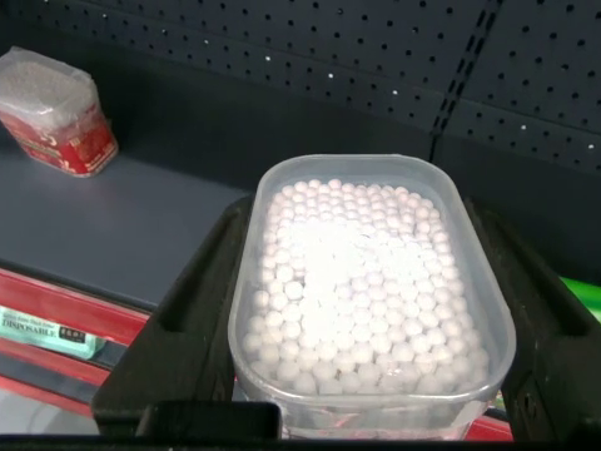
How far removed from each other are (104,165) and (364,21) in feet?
0.98

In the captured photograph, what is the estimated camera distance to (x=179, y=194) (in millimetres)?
397

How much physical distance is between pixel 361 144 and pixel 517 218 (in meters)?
0.18

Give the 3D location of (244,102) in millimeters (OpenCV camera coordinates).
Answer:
(-64, -144, 481)

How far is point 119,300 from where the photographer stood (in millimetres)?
338

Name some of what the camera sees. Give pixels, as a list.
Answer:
- held tub (372, 295)

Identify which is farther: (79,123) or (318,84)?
(318,84)

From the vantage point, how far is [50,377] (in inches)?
41.36

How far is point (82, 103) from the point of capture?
0.35m

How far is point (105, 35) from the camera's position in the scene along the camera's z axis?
516 mm

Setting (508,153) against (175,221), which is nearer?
(175,221)

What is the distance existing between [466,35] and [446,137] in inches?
4.68

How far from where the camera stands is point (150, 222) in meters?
0.38

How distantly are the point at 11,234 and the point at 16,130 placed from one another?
0.309ft

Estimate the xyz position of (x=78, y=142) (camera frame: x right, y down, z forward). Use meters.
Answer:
(-0.197, -0.074, 0.375)

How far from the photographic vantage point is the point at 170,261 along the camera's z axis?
1.166ft

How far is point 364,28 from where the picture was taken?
0.42 meters
